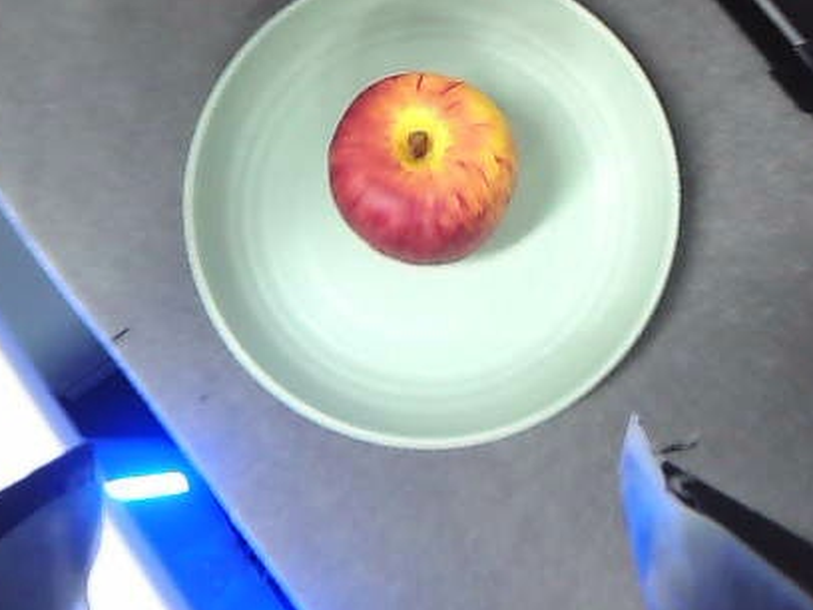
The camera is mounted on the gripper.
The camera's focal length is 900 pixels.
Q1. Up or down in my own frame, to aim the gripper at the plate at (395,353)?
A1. Go down.

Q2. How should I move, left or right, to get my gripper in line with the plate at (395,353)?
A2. Right, I think.

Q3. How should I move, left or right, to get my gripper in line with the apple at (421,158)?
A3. Right, I think.

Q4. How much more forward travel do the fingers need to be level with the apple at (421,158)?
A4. I'd say 0.197 meters.

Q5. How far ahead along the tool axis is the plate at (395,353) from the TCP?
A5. Around 0.231 meters forward.

